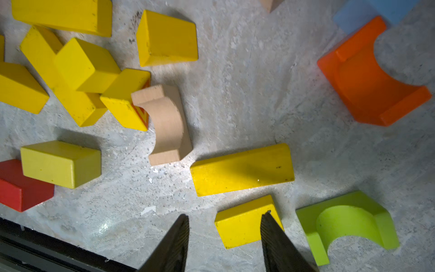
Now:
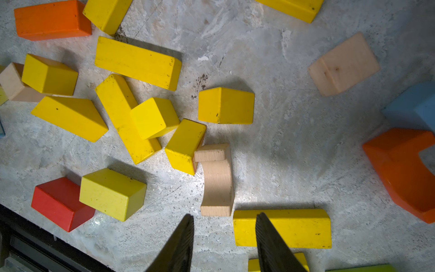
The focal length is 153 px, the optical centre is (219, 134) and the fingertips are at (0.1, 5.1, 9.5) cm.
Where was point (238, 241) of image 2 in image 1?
[198, 191]
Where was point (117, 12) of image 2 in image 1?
out of view
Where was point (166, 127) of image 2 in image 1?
[96, 72]
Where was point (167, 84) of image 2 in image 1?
[95, 25]
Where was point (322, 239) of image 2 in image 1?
[284, 172]
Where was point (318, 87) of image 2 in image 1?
[261, 2]
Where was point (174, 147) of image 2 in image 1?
[110, 94]
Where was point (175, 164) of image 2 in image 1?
[121, 119]
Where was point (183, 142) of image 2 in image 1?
[122, 89]
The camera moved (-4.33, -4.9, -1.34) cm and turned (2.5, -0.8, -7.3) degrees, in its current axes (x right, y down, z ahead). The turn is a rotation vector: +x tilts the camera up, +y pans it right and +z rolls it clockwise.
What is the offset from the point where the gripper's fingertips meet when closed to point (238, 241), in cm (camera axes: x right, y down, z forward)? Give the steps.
Same point in image 1: (198, 191)
Lens distortion: small
With the camera's turn undone = (198, 191) rotated by (-2.5, 0.8, 7.3) degrees = (192, 196)
Disparity in x = 192 - 238 = -46 px
Pixels from centre = 192 - 219 = -27 px
Depth = (focal length · move right - pixels from centre · move ahead) / disparity = (153 · (-4.33) - (-27) · (-1.34)) / (-46) = (-662.49 - 36.18) / (-46) = -698.67 / (-46) = 15.2 cm
Right of the camera ≈ 1.8 cm
Down from the camera ≈ 9.9 cm
Offset = (right, down, depth) - fingertips = (1.8, 9.9, 15.2) - (0.1, 5.1, 9.5) = (1.7, 4.8, 5.7) cm
Between the fingers? no
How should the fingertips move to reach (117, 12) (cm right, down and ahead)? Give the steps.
Same point in image 1: out of view, so can't triangulate
Estimated depth ≈ 15.7 cm
Right of the camera ≈ -10.6 cm
Down from the camera ≈ -11.8 cm
Offset = (right, down, depth) - fingertips = (-10.6, -11.8, 15.7) - (0.1, 5.1, 9.5) = (-10.7, -16.9, 6.2) cm
Between the fingers? no
